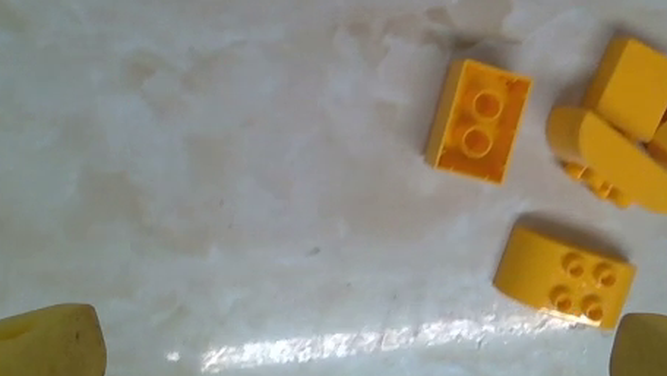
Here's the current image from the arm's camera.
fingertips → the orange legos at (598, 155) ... 18.1 centimetres.
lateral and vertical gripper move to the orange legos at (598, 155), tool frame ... Right: 10.1 centimetres; down: 4.5 centimetres.
